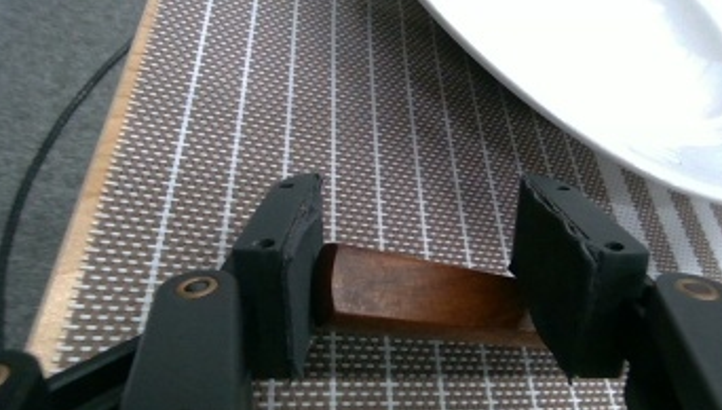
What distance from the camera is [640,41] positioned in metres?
0.21

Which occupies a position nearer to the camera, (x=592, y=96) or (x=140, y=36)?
(x=140, y=36)

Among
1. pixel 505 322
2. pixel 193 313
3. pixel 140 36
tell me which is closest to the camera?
pixel 193 313

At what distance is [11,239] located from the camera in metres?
0.69

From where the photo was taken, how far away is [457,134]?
14.7cm

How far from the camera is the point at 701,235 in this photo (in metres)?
0.16

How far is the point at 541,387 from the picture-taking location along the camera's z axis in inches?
4.35

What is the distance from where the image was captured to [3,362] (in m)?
0.06

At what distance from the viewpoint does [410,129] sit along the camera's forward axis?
5.56 inches

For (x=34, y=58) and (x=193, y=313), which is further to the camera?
(x=34, y=58)

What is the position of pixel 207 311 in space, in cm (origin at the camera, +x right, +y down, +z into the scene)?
(-2.1, 1.5, 6.5)

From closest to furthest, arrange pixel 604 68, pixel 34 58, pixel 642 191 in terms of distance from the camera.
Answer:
pixel 642 191 → pixel 604 68 → pixel 34 58

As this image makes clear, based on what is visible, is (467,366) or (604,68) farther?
(604,68)

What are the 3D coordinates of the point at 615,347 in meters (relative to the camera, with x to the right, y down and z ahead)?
(0.043, 0.024, 0.074)

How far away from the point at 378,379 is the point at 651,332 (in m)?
0.06

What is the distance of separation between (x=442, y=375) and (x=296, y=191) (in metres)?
0.05

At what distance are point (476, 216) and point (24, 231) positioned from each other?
770 mm

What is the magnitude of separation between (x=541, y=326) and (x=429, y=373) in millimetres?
29

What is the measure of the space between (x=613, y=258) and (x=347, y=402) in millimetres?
59

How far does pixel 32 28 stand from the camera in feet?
2.84

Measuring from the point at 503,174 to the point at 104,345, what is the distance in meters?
0.12

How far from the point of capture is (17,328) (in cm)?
63.4

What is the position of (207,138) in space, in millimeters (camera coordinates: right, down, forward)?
(-38, -16, 117)
